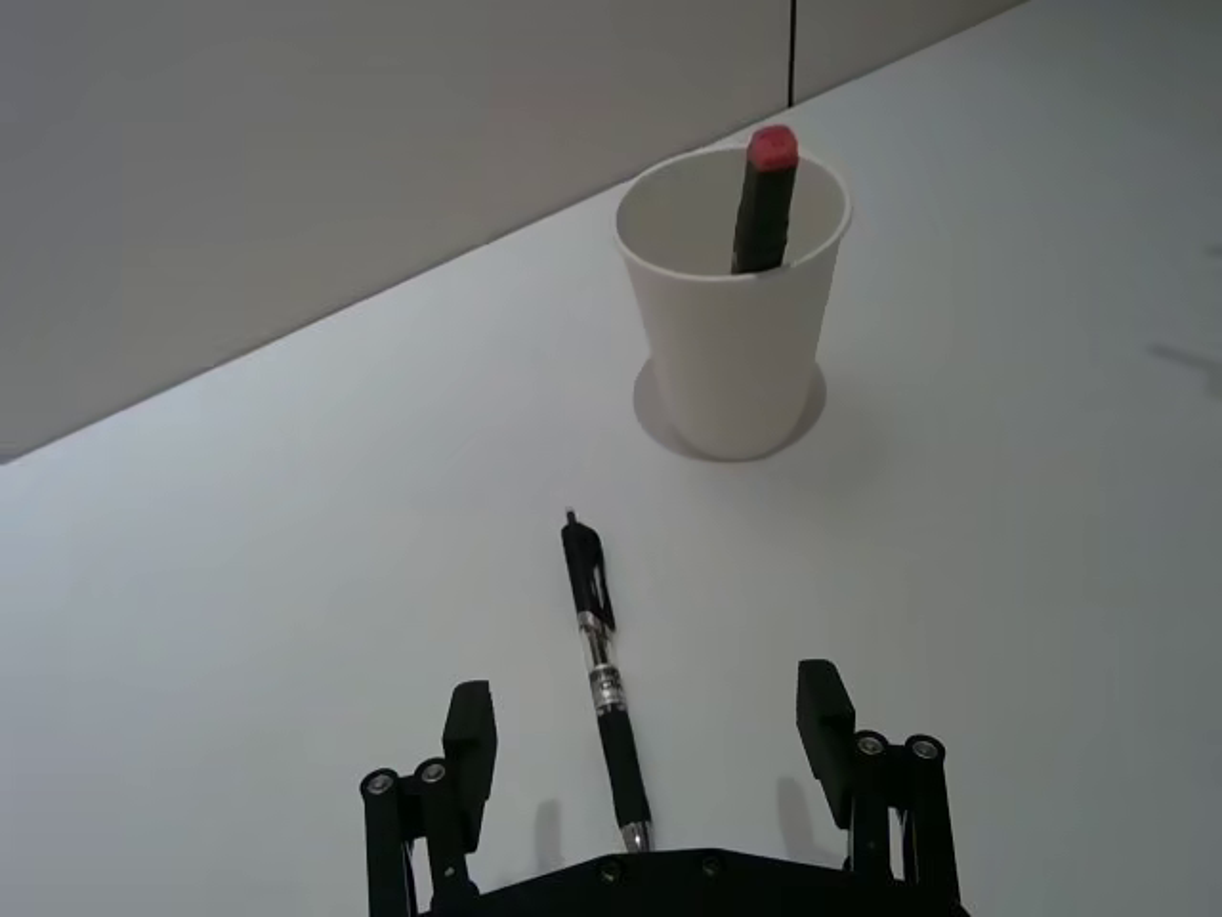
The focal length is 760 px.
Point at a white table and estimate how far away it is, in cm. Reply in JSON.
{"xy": [228, 631], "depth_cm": 30.8}
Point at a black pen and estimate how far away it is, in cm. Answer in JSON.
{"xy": [602, 682], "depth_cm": 27.0}
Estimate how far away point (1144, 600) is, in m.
0.278
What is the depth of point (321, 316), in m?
0.454
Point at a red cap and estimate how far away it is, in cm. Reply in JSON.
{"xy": [772, 148], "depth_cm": 21.1}
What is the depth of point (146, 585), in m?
0.327
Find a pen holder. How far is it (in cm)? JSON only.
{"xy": [734, 325], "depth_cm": 26.7}
